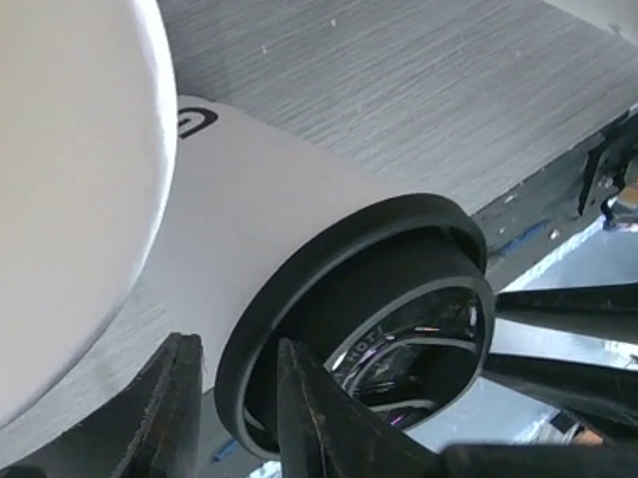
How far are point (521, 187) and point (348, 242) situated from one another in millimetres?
335

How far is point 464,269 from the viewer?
173mm

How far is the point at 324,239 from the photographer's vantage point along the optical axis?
0.524ft

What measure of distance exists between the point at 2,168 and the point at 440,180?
31.0 cm

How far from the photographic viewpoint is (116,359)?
0.945 feet

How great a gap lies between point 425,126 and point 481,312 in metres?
0.182

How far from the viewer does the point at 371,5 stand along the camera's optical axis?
0.923 ft

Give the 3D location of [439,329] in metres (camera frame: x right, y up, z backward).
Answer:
(0.032, -0.025, -0.184)

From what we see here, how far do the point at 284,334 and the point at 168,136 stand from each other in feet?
0.278

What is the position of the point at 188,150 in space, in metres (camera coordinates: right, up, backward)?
(-0.041, 0.028, -0.204)

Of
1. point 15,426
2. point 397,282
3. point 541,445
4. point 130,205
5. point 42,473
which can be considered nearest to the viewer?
point 541,445

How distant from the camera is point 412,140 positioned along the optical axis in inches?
13.81

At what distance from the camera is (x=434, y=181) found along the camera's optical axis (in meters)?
0.387

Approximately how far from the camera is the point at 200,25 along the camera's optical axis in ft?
0.753

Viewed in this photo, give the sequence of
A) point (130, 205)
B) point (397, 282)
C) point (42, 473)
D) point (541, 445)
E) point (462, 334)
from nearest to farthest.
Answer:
point (541, 445) < point (42, 473) < point (130, 205) < point (397, 282) < point (462, 334)

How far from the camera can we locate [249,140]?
0.668ft

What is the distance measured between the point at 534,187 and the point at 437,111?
158mm

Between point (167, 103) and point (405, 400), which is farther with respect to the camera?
point (405, 400)

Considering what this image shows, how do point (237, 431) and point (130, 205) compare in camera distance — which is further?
point (237, 431)

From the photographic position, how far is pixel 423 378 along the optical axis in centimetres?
20.1

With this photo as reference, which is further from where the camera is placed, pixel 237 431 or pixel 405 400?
pixel 405 400

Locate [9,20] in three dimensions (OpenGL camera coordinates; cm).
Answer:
(-4.8, 3.4, -9.8)

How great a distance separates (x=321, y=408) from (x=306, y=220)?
0.074 metres
